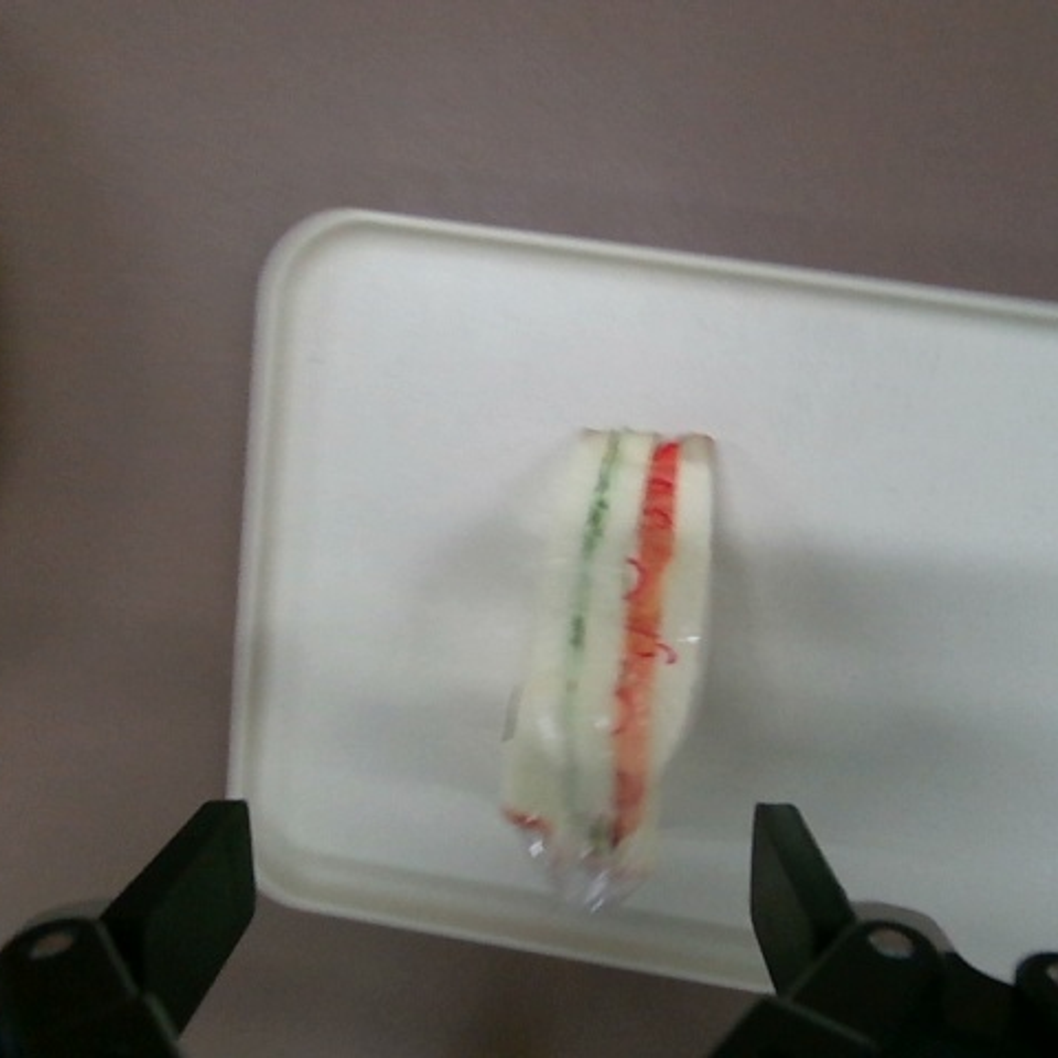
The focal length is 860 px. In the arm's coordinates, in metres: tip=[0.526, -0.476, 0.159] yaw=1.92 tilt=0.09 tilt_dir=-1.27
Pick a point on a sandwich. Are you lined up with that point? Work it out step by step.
Sandwich: pixel (613, 660)
Where the gripper would land: (560, 660)
Gap right in the picture ≈ 0.016 m
Gap up in the picture ≈ 0.001 m
Picture right, in the arm's axes = (cos(yaw), sin(yaw)) = (cos(1.92), sin(1.92)) = (-0.342, 0.940)
Picture up, in the arm's axes = (-sin(yaw), cos(yaw)) = (-0.940, -0.342)
Move = gap right × picture right + gap up × picture up = 0.016 × (-0.342, 0.940) + 0.001 × (-0.940, -0.342) = (-0.006, 0.015) m
Target = tip + move = (0.526, -0.476) + (-0.006, 0.015) = (0.520, -0.461) m
Distance to move = √((-0.006)² + 0.015²) = 0.016 m
Lined up (within 0.02 m)? 0.016 < 0.02, so yes
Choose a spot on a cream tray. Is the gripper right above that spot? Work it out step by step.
Cream tray: pixel (942, 508)
Where the gripper would land: (560, 660)
Gap right in the picture ≈ 0.129 m
Gap up in the picture ≈ 0.040 m
Picture right, in the arm's axes = (cos(yaw), sin(yaw)) = (cos(1.92), sin(1.92)) = (-0.342, 0.940)
Picture up, in the arm's axes = (-sin(yaw), cos(yaw)) = (-0.940, -0.342)
Move = gap right × picture right + gap up × picture up = 0.129 × (-0.342, 0.940) + 0.040 × (-0.940, -0.342) = (-0.082, 0.108) m
Target = tip + move = (0.526, -0.476) + (-0.082, 0.108) = (0.444, -0.368) m
Distance to move = √((-0.082)² + 0.108²) = 0.136 m
Lined up (within 0.02 m)? 0.136 ≥ 0.02, so no
